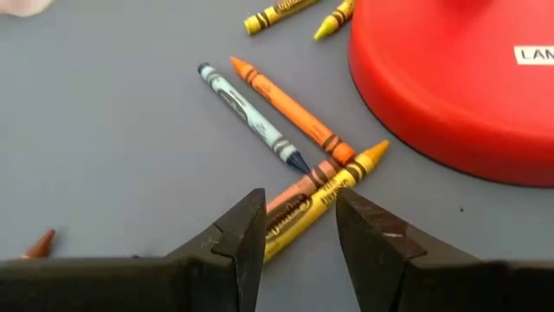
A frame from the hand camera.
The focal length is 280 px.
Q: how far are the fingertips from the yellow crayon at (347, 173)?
Something like 1.0 in.
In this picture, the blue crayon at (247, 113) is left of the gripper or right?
Left.
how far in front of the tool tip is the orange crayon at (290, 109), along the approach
Roughly 1.8 in ahead of the tips.
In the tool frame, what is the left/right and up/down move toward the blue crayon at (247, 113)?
Aligning the claw with the blue crayon at (247, 113) in the gripper's own frame takes 1.0 in to the left and 1.0 in up.
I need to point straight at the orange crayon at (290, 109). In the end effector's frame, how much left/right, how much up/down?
You'd move 0.1 in to the left and 1.1 in up.
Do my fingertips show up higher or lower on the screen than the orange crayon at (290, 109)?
The fingertips are lower in the image.
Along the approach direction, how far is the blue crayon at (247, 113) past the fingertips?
Something like 1.9 in.
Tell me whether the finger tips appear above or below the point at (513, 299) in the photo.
In the photo, the finger tips are above the point at (513, 299).
